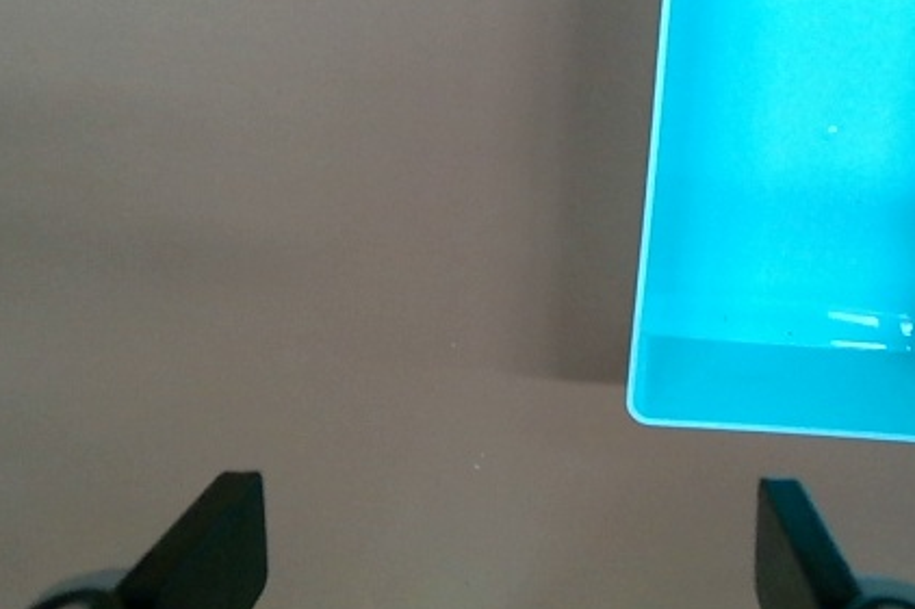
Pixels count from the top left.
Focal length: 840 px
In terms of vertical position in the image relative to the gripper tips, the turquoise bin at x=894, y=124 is further up.
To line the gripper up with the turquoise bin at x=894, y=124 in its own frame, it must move 0.059 metres up.
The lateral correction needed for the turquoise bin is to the right.
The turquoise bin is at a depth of 0.531 metres.
